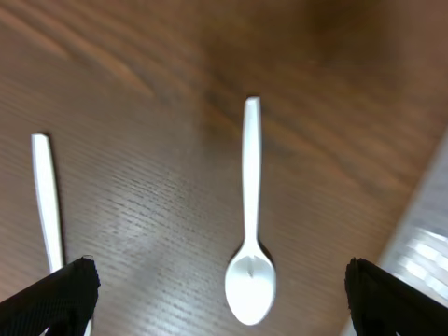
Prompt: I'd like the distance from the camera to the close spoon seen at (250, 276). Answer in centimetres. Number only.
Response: 22.2

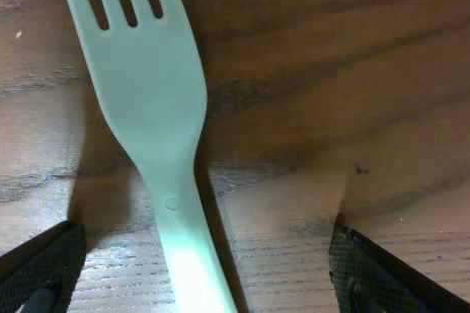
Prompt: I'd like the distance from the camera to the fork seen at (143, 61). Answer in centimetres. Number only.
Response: 7.7

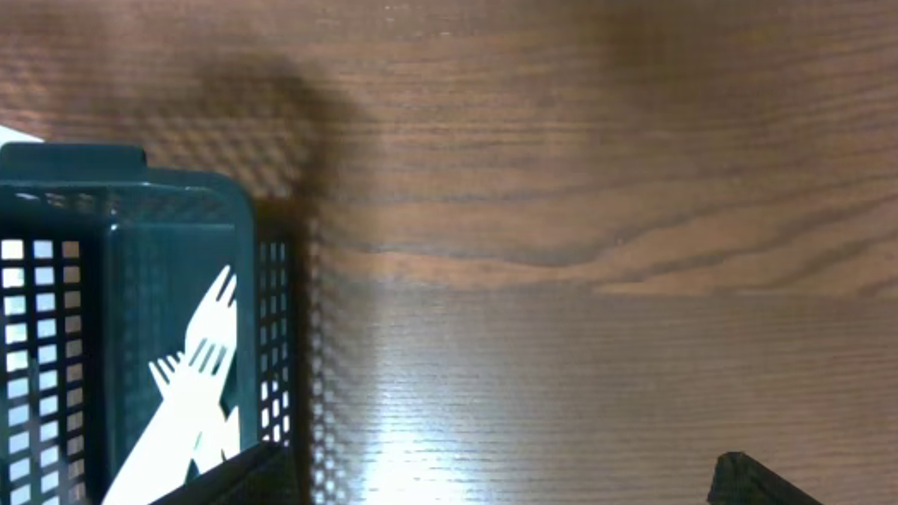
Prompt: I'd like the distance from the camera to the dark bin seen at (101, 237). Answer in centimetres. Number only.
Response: 28.7

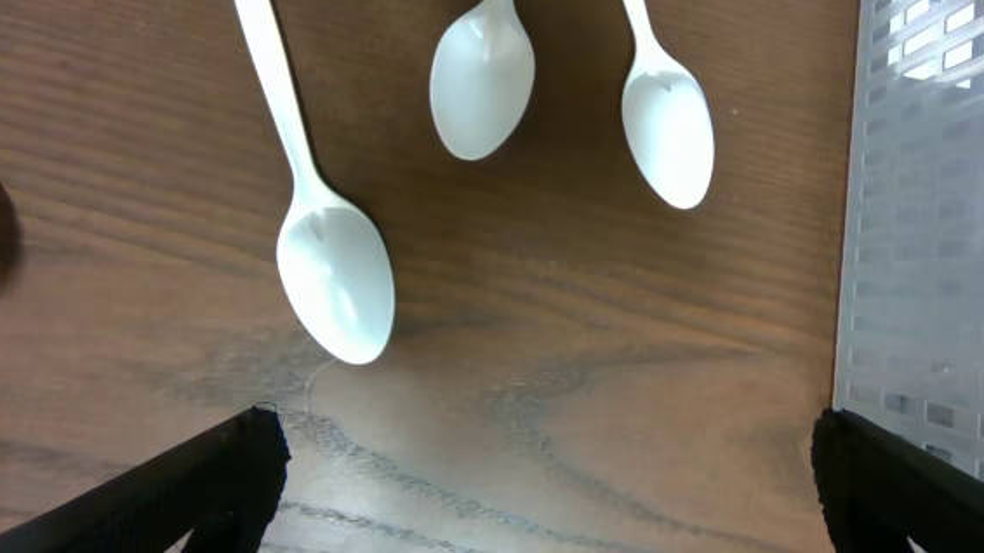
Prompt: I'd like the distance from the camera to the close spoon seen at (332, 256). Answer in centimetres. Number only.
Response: 19.9

